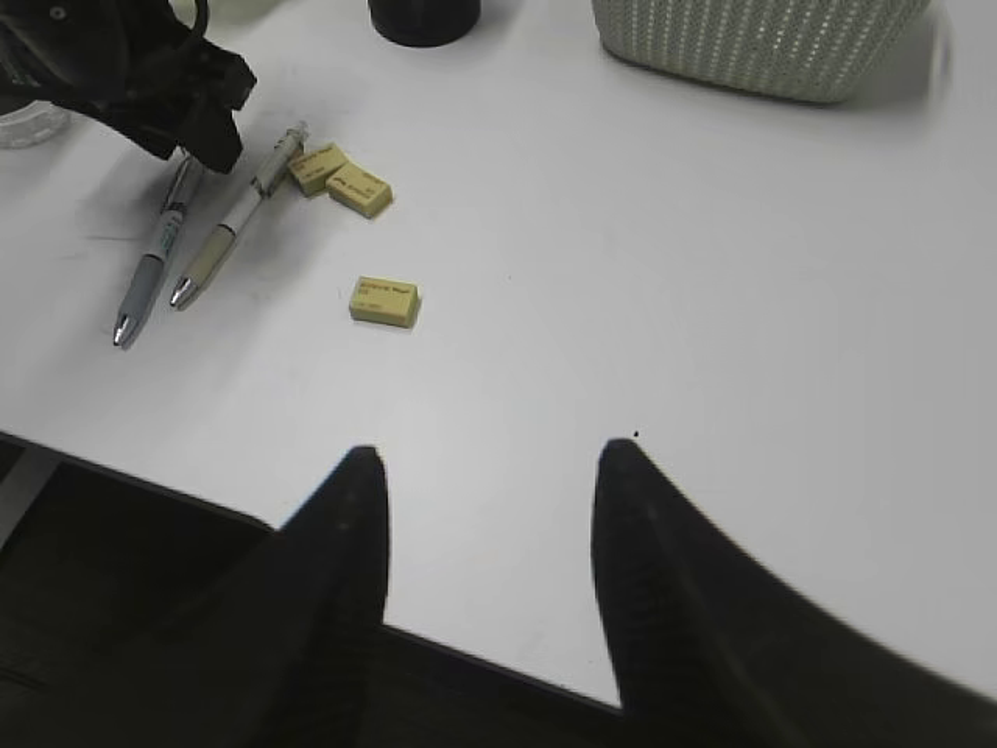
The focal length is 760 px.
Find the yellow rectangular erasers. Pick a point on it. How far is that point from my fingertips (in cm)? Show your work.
Where the fingertips would meet: pixel (494, 505), depth: about 12.1 cm
Yellow rectangular erasers: pixel (385, 299), depth: about 37.6 cm
Ahead = object depth - fingertip depth = 37.6 - 12.1 = 25.5 cm
Right of the fingertips: about -5.6 cm
Down from the fingertips: about -4.8 cm
Straight-line distance = sqrt(ahead^2 + right^2 + down^2) = sqrt(25.5^2 + (-5.6)^2 + (-4.8)^2) = 26.5 cm
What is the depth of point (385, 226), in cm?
41.4
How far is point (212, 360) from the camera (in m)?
0.371
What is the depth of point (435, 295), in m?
0.390
